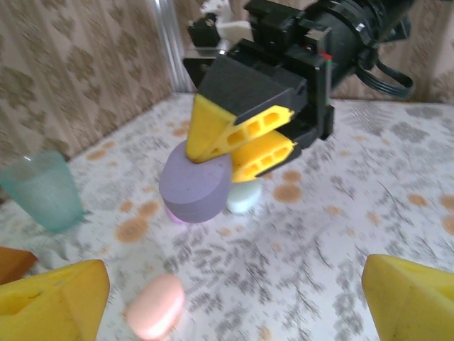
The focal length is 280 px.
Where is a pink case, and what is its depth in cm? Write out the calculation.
Position in the image: (153, 314)
Endpoints: (141, 293), (176, 323)
Apparent span = √((176 − 141)² + (323 − 293)²) = 46 px
Actual span ≈ 4.4 cm
Distance = focal length × actual span ÷ apparent span = 280 × 4.4 ÷ 46 = 26.8 cm
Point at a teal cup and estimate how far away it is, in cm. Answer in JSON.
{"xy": [38, 181], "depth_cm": 33.5}
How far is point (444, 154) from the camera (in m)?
0.414
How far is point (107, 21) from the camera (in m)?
0.616
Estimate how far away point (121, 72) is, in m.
0.670
